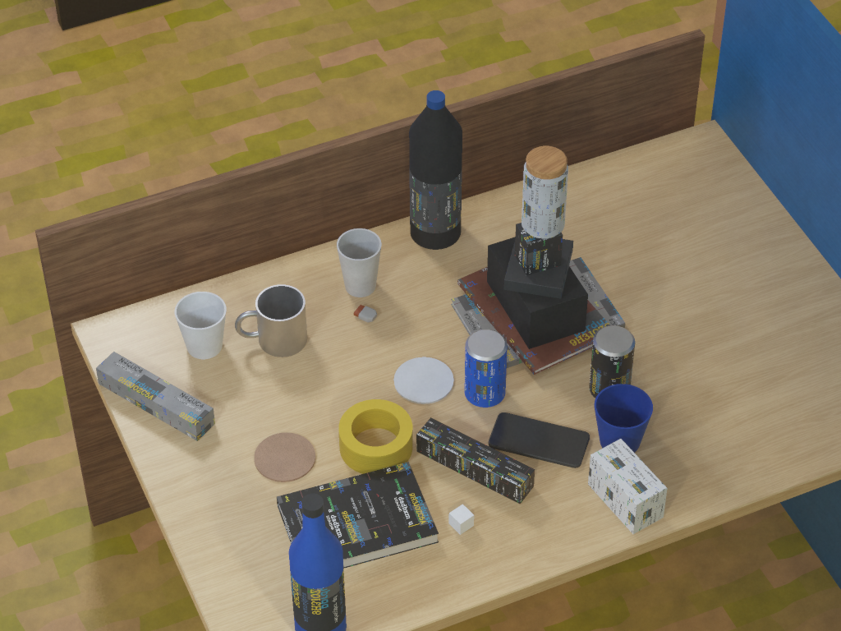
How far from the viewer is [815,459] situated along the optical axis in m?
3.379

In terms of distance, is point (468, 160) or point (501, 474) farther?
point (468, 160)

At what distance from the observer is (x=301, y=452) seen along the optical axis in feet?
11.112

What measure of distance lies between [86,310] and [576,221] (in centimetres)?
85.9

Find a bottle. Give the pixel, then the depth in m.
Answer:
(317, 573), 3.007 m

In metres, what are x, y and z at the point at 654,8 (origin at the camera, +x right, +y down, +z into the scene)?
(0.562, -0.735, 5.162)

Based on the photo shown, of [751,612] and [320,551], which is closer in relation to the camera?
[320,551]

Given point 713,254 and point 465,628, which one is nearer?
point 713,254

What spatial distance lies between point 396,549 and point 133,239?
763 mm

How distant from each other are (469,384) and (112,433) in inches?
33.37

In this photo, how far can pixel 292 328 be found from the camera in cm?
348.2

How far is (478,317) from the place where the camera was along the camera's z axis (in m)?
3.566

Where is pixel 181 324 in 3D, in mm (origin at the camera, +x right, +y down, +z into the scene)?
(-383, 14, 3459)

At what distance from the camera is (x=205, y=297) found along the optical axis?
3.510 metres

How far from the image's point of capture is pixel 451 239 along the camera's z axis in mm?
3684

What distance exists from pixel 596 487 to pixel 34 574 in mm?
1257

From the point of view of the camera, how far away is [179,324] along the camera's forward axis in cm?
347.0

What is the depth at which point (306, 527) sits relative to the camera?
2.972 metres
